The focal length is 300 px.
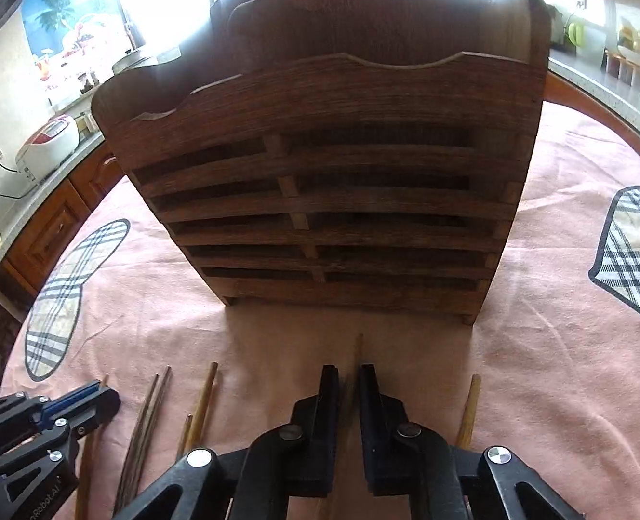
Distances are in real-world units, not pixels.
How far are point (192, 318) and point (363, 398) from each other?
0.110m

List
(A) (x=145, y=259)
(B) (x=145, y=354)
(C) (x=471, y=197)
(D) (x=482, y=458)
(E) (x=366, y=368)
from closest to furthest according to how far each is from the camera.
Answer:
(D) (x=482, y=458) < (C) (x=471, y=197) < (E) (x=366, y=368) < (B) (x=145, y=354) < (A) (x=145, y=259)

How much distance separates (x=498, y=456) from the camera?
0.168 feet

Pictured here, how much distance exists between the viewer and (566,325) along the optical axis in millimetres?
102

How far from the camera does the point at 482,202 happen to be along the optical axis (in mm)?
75

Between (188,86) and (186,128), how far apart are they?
46 mm

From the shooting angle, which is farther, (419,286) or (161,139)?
(419,286)

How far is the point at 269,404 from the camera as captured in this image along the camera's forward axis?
11.3 cm

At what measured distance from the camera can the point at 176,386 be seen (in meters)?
0.128

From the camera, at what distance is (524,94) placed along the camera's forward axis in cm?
4.9

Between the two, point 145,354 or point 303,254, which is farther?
point 145,354

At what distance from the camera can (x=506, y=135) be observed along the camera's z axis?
5.8cm

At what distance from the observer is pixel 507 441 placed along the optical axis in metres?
0.079

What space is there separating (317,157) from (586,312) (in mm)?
145

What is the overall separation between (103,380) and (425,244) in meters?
0.194

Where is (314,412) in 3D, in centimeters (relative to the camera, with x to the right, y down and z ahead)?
(-0.2, 4.8, 8.5)

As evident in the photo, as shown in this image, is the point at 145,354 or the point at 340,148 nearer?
the point at 340,148

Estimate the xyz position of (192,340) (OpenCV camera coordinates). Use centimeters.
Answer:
(-7.0, 4.1, 14.5)

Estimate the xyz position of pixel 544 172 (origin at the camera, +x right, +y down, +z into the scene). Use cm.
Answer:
(17.4, -7.7, 17.8)

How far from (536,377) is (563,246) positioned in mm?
88

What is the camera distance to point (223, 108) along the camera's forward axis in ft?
0.233

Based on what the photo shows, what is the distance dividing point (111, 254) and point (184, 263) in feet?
0.372

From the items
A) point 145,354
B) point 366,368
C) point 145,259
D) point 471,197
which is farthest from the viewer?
point 145,259
